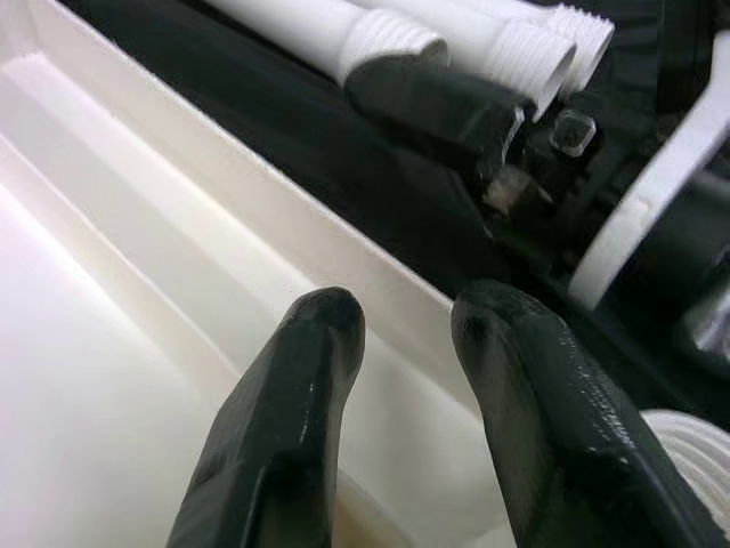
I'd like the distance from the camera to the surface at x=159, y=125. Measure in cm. It's about 18.2 centimetres away.
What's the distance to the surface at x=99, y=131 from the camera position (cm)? It's about 18.7 centimetres away.
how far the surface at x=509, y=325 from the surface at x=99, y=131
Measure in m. Around 0.186 metres.
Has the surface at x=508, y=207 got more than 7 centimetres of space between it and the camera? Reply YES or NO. YES
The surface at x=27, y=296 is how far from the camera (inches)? The depth is 6.0 inches.
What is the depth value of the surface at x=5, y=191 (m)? Looks like 0.171 metres.
